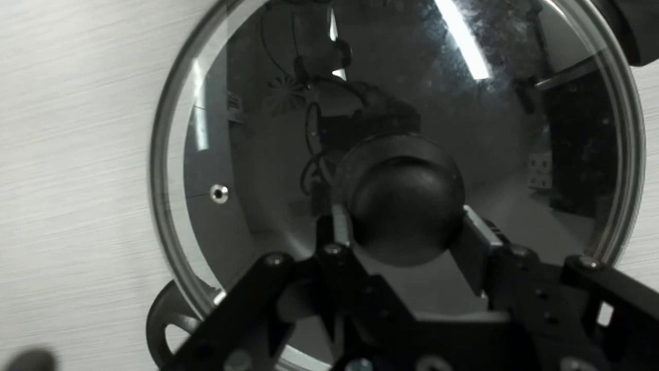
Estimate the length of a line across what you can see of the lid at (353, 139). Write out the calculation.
Physical span ≈ 26.4 cm
Opposite edges: (150, 166), (638, 102)
Apparent span = √((638 - 150)² + (166 - 102)²) = 492 px
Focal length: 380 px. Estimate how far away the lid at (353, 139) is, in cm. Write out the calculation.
Distance from the camera = focal length · physical span / apparent span = 380 · 26.4 / 492 = 20.4 cm
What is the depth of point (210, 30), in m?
0.20
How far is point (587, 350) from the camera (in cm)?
7.7
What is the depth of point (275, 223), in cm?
22.0
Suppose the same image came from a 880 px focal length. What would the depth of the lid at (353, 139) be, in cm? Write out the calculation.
Distance from the camera = focal length · physical span / apparent span = 880 · 26.4 / 492 = 47.2 cm
